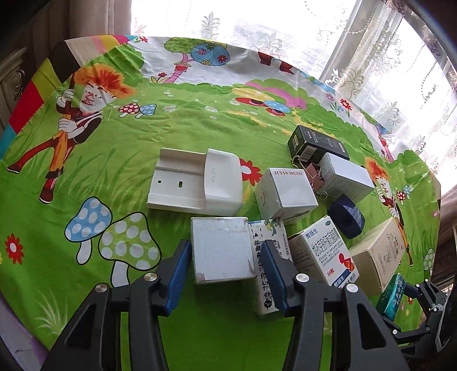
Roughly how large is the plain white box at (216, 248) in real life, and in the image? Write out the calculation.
Real size ≈ 3.8 cm
Edges: (192, 251), (250, 244)
Size in the image = √((250 − 192)² + (251 − 244)²) = 58 px
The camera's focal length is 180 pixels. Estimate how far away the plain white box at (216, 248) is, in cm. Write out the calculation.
Distance = focal length × real size / size in the image = 180 × 3.8 / 58 = 11.8 cm
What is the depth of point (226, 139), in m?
0.21
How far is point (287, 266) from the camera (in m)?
0.09
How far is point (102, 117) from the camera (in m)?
0.20
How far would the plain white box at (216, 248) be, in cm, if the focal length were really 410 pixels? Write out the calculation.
Distance = focal length × real size / size in the image = 410 × 3.8 / 58 = 26.9 cm
